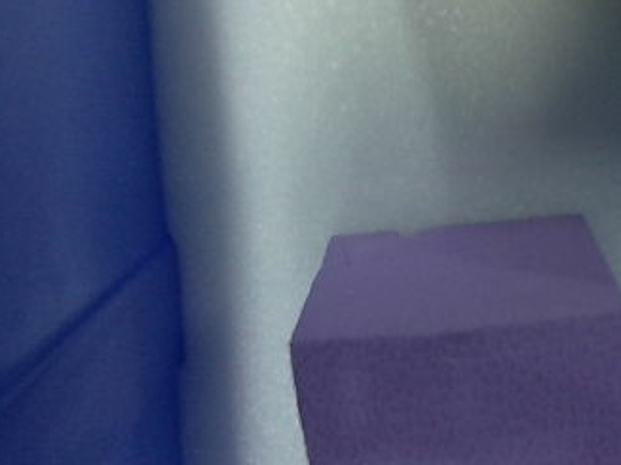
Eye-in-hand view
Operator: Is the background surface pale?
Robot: Yes, it's pale
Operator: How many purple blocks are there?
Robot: Just one
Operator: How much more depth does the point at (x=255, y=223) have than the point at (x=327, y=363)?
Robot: 5.6 centimetres.
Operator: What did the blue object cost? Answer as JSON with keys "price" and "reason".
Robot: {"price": null, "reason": "can't tell from the photo"}
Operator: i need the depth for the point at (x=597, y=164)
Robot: 19.2 centimetres.
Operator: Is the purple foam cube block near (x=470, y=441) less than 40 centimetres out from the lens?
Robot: Yep.
